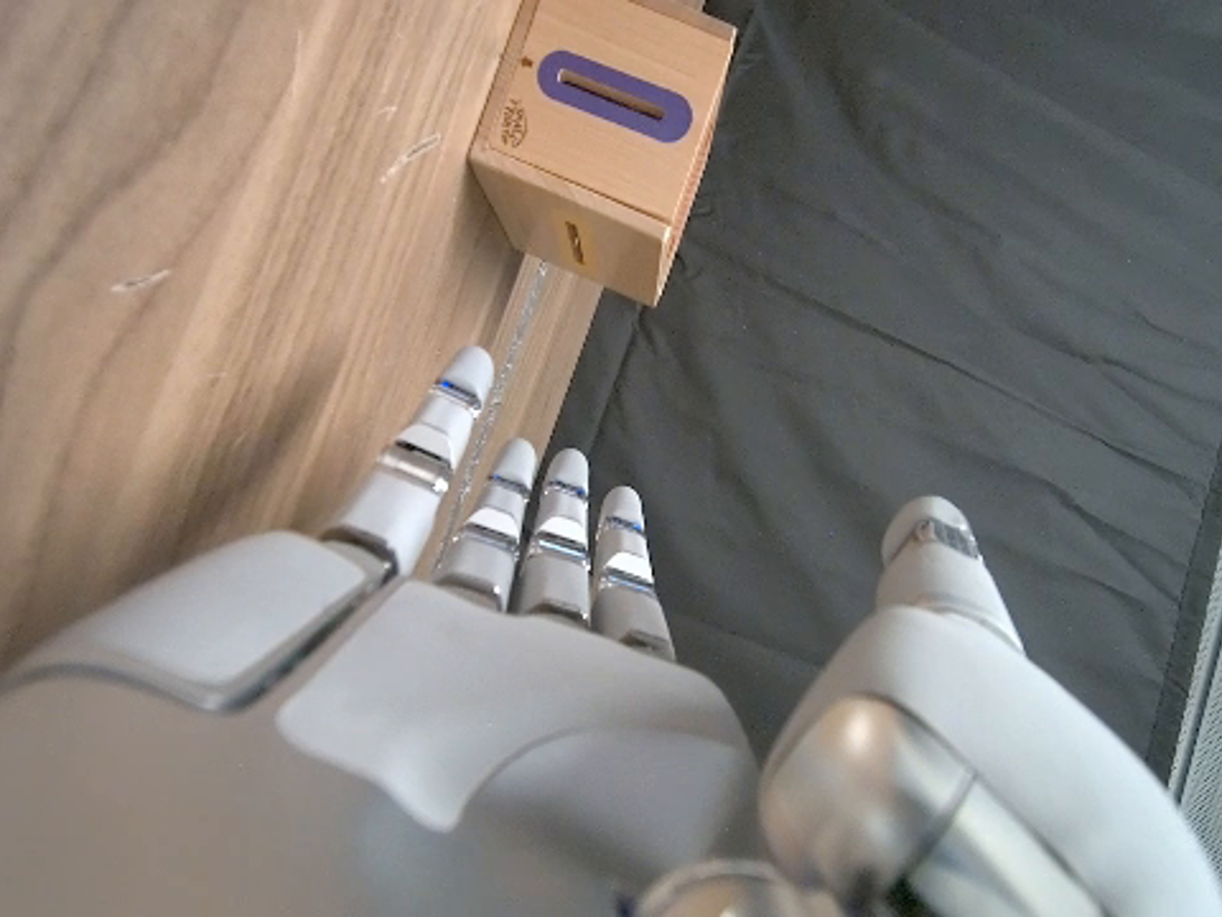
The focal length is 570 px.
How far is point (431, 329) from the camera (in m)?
0.253
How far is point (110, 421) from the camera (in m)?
0.121
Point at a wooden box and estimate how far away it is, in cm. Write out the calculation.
Pixel: (607, 90)
Edges: (489, 95), (704, 167)
Size in the image = √((704 - 489)² + (167 - 95)²) = 227 px
True size ≈ 9.2 cm
Depth = focal length · true size / size in the image = 570 · 9.2 / 227 = 23.1 cm
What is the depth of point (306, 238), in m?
0.159
